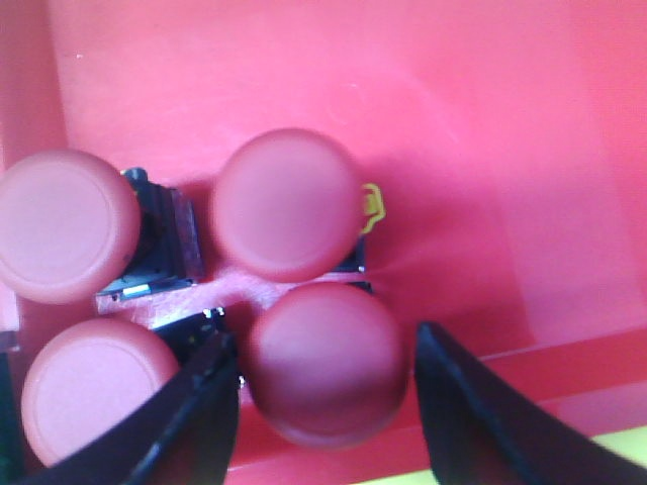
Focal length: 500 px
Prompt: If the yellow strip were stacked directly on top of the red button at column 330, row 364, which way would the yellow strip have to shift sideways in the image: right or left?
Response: left

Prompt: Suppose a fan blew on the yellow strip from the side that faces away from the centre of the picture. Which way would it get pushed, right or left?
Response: left

